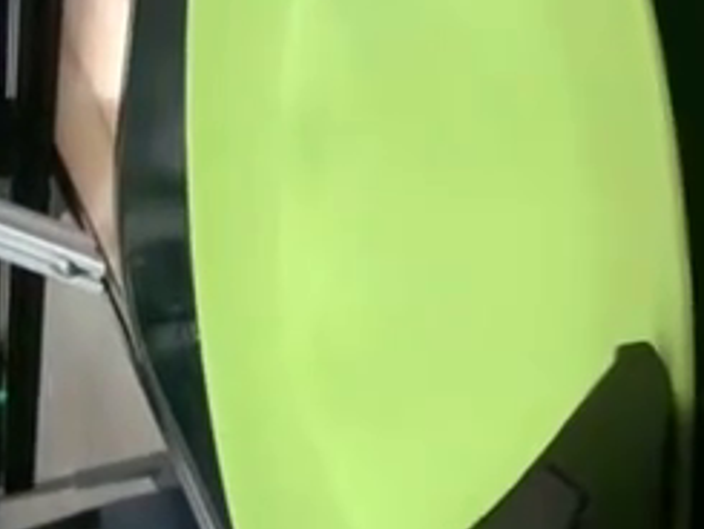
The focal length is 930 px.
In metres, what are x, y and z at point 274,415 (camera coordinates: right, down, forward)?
(-0.018, 0.038, 0.246)

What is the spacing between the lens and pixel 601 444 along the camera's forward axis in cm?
7.5

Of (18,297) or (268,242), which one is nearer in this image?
(268,242)

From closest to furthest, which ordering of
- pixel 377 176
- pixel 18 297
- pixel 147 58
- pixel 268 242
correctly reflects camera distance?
pixel 377 176, pixel 268 242, pixel 147 58, pixel 18 297

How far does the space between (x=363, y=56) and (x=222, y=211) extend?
0.072 metres

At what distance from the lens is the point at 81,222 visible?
53.6cm

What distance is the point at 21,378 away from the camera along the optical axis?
668 mm

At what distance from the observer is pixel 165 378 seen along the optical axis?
1.206 feet

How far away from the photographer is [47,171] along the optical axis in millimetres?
565

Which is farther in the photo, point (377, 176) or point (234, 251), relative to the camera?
point (234, 251)

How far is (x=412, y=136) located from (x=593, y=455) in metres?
0.122

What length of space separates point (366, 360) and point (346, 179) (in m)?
0.041

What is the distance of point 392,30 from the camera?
18.9cm

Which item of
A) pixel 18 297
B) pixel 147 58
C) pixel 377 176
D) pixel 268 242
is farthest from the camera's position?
pixel 18 297

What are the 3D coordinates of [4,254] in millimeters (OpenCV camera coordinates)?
(-171, -6, 523)

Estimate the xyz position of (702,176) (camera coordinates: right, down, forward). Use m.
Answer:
(0.059, -0.015, 0.149)

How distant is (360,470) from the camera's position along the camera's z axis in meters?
0.215

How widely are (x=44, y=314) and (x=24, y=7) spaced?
0.210 m

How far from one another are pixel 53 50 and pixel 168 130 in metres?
0.230

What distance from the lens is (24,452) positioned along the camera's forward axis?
2.302 ft

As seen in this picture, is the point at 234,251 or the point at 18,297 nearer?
the point at 234,251

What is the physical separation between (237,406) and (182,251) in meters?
0.097

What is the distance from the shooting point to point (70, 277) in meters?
0.520
